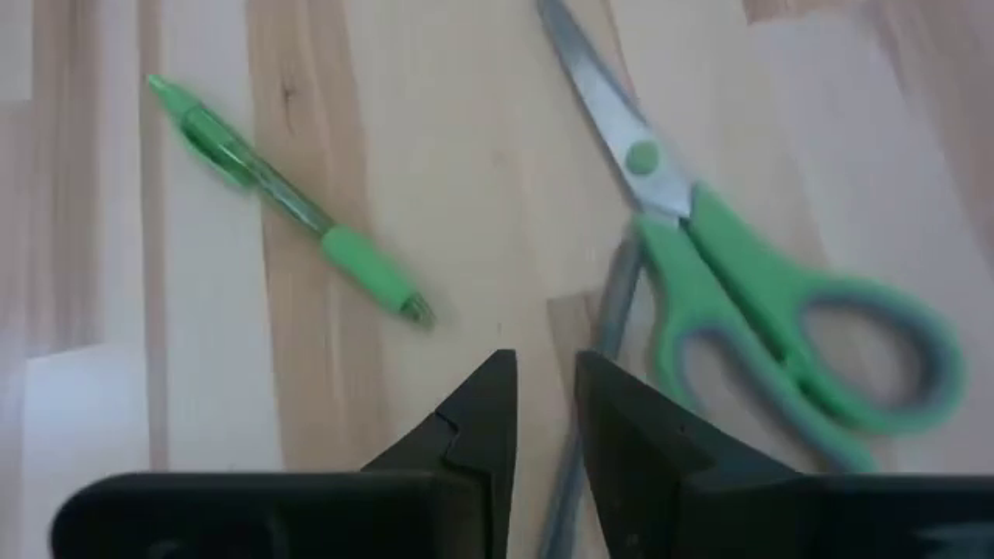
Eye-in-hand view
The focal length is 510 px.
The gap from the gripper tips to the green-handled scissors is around 74 mm.
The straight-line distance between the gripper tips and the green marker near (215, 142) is 143 mm.
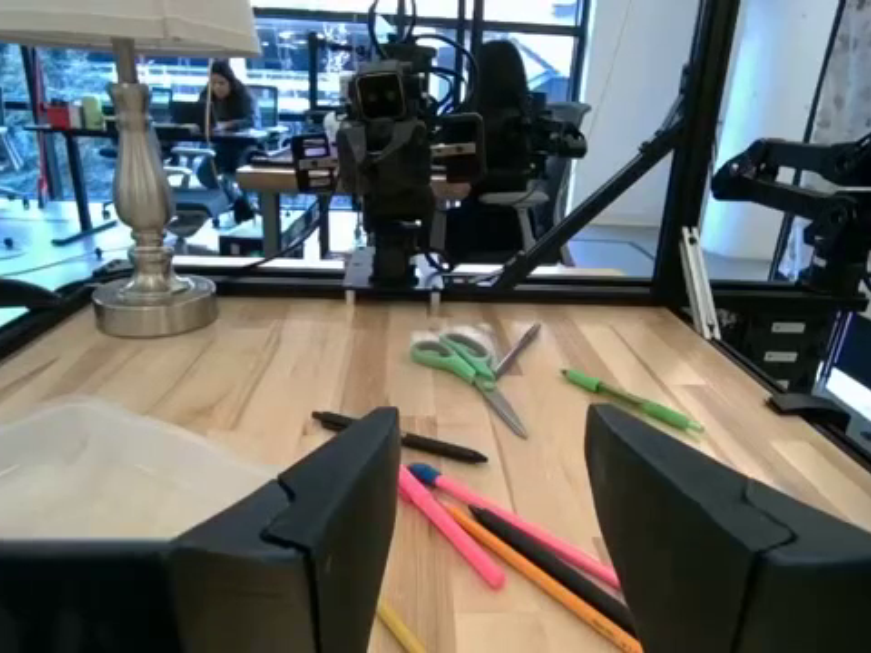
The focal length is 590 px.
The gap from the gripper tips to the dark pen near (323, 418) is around 375 mm.
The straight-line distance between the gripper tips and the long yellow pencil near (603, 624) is 230 mm.
